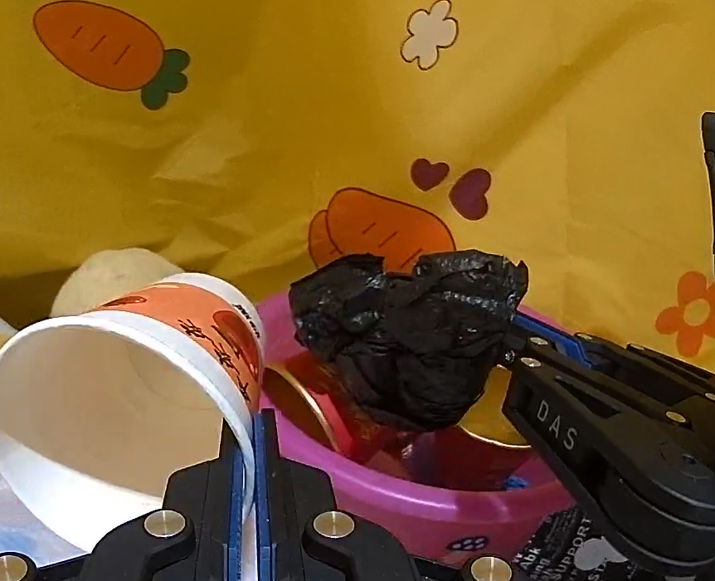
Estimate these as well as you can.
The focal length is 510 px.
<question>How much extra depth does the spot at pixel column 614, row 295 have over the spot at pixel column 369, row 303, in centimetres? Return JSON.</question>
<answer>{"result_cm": 23.5}</answer>
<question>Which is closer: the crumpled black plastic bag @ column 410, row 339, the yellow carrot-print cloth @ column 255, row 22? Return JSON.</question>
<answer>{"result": "crumpled black plastic bag"}</answer>
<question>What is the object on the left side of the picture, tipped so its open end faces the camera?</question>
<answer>A paper cup</answer>
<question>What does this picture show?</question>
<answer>Two black robotic grippers are handling a paper cup and a crumpled black bag around a pink container, in front of a yellow carrot-patterned backdrop.</answer>
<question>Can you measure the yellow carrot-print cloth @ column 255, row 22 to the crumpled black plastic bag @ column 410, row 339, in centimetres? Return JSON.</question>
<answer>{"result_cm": 43.4}</answer>
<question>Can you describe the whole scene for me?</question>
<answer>A black gripper at the bottom edge is at the rim of a white and orange paper cup, while another black gripper on the right holds a crumpled black plastic bag over a pink container. Shiny red and gold items sit inside the container. Behind everything hangs a yellow sheet printed with carrots, hearts and flowers.</answer>
